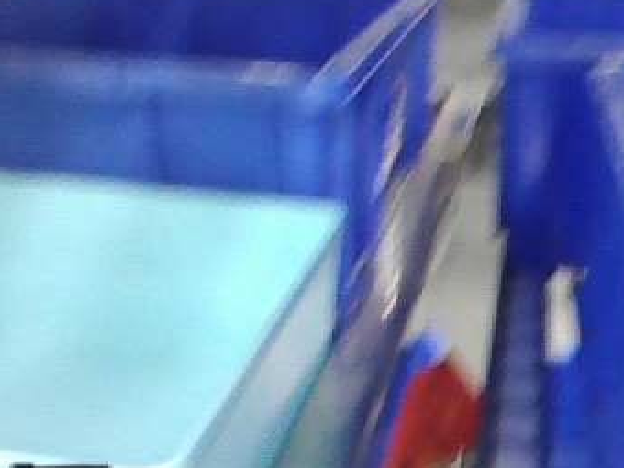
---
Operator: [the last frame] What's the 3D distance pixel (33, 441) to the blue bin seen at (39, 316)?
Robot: 10.4cm
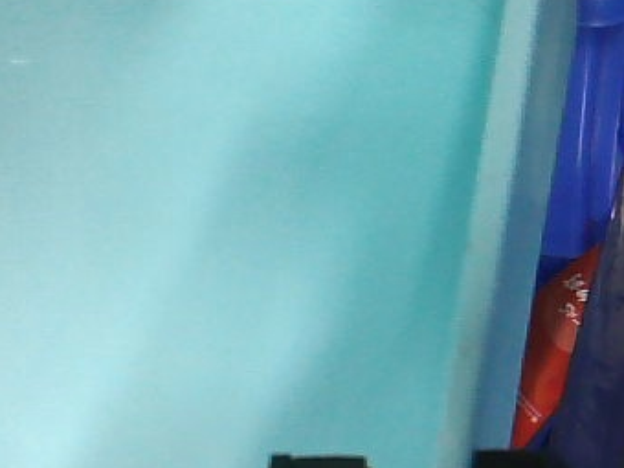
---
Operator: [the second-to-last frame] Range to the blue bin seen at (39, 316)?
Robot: 57.4cm
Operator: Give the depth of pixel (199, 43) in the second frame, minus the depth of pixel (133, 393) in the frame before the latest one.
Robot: -29.1cm
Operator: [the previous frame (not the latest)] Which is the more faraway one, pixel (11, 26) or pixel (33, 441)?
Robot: Pixel (11, 26)
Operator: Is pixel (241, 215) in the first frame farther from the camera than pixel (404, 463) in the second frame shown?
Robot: Yep
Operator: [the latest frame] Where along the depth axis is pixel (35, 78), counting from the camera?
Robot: 24.4cm
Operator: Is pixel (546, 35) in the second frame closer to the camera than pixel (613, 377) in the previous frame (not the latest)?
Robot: Yep
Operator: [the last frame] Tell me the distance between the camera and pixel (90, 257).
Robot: 22.9cm
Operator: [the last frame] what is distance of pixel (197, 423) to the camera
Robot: 21.7cm
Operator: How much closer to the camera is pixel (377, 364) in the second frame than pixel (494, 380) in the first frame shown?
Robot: 33.2cm
